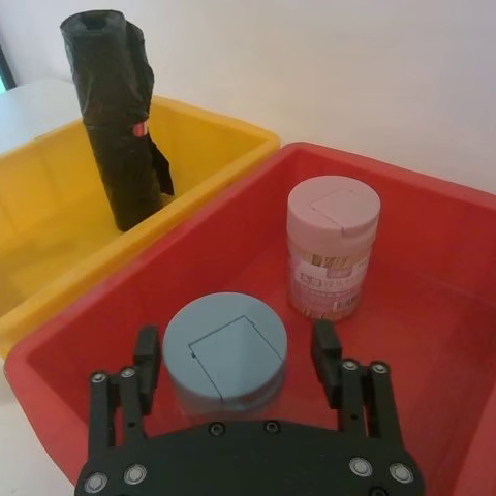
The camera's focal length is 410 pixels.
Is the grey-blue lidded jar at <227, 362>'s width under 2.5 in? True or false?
true
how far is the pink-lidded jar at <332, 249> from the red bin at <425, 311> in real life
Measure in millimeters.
93 mm
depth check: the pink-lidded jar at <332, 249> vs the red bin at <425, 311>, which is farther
the red bin
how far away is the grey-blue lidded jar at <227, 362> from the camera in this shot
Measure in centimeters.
15.2 cm
